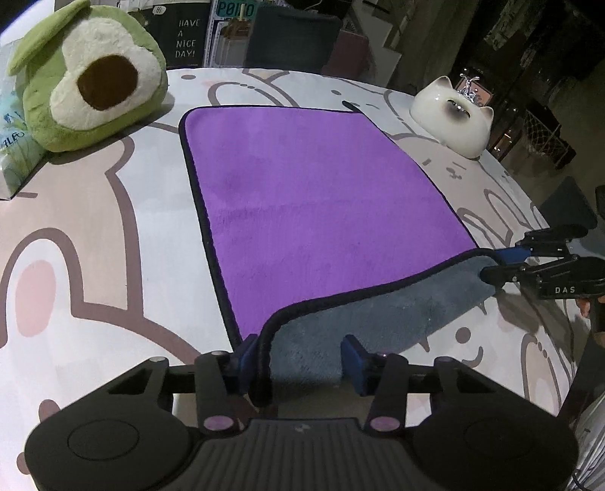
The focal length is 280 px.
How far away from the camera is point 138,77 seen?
0.671 feet

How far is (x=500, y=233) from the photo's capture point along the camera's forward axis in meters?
0.344

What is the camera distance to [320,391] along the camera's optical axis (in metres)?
0.164

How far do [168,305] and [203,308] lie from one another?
2.4 centimetres

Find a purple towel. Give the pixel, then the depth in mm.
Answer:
(314, 196), 248 mm

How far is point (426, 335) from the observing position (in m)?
0.207

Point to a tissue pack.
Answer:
[15, 151]

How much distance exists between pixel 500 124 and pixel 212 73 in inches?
110.17

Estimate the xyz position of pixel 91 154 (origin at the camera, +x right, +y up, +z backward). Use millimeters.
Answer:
(-218, 127, -213)

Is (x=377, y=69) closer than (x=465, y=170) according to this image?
No

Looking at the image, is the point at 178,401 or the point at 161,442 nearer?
the point at 161,442

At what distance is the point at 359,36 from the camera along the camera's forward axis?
134.8 centimetres

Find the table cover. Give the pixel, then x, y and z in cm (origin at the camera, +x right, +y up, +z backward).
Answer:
[95, 246], at (-15.4, 2.2, -16.9)

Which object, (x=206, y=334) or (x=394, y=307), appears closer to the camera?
(x=206, y=334)

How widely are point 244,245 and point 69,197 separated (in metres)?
0.175

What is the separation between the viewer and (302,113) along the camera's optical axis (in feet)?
1.108

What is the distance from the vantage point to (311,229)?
0.225 meters

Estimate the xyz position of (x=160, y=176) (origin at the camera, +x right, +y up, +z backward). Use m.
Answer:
(-0.127, 0.090, -0.220)

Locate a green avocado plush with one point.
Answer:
[87, 79]

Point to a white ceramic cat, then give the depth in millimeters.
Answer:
(454,117), 409 millimeters

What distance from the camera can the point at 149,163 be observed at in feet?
0.740

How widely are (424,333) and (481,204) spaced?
0.970 feet
